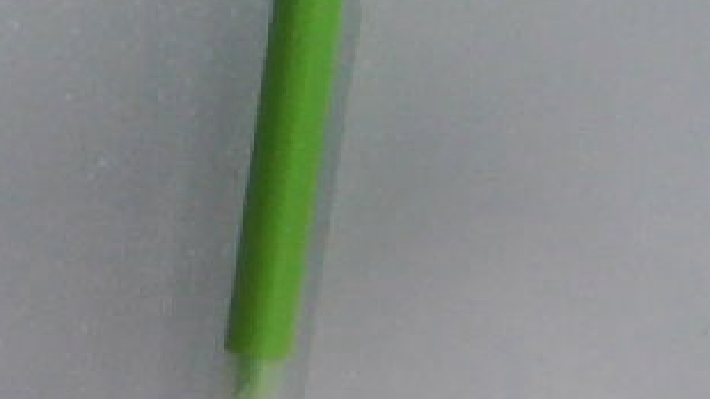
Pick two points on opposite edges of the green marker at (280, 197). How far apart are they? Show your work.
True span ≈ 1.6 cm
Edges: (245, 193), (313, 202)
Apparent span = √((313 − 245)² + (202 − 193)²) = 69 px
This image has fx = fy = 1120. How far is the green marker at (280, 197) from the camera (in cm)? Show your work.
Distance from the camera = focal length × true span ÷ apparent span = 1120 × 1.6 ÷ 69 = 26.0 cm
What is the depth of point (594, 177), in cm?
26.6
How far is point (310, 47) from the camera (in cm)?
26.0
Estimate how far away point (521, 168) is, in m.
0.268
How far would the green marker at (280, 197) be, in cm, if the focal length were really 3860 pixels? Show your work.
Distance from the camera = focal length × true span ÷ apparent span = 3860 × 1.6 ÷ 69 = 89.5 cm
